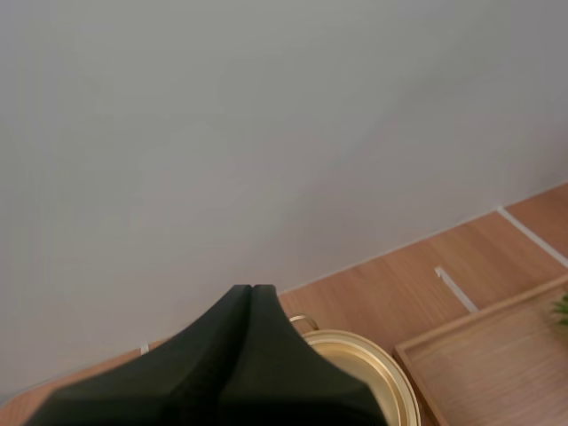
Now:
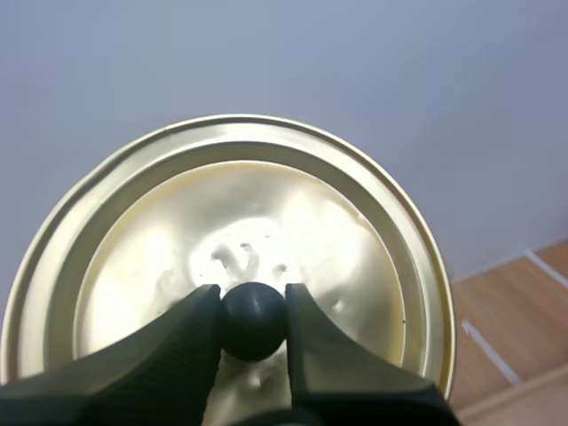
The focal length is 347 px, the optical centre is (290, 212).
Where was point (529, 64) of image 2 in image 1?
[476, 48]
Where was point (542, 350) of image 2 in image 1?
[499, 286]
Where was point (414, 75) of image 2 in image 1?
[377, 63]
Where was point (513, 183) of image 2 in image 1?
[476, 147]
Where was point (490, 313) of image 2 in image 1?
[460, 259]
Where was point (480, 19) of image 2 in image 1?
[428, 16]
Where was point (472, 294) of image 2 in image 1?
[446, 244]
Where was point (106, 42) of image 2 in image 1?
[139, 56]
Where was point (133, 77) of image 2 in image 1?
[159, 79]
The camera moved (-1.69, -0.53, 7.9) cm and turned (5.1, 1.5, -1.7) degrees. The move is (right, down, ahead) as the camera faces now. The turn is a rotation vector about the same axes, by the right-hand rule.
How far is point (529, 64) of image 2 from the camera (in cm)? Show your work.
In image 1: (476, 48)
Lens distortion: small
With the camera's turn undone = (476, 48) rotated by (-5.1, -1.5, 1.7) degrees = (462, 91)
Disparity in x = 462 − 529 = -67 px
Pixels from centre = 462 − 290 = 172 px
Depth = (focal length × move right − pixels from centre × move ahead) / disparity = (347 × (-1.69) − 172 × 7.9) / (-67) = (-586.43 − 1358.8) / (-67) = -1945.23 / (-67) = 29.0 cm
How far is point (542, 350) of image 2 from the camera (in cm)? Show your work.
In image 1: (499, 286)
Lens distortion: small
With the camera's turn undone = (499, 286) rotated by (-5.1, -1.5, 1.7) degrees = (489, 324)
Disparity in x = 489 − 542 = -53 px
Pixels from centre = 489 − 290 = 199 px
Depth = (focal length × move right − pixels from centre × move ahead) / disparity = (347 × (-1.69) − 199 × 7.9) / (-53) = (-586.43 − 1572.1) / (-53) = -2158.53 / (-53) = 40.7 cm
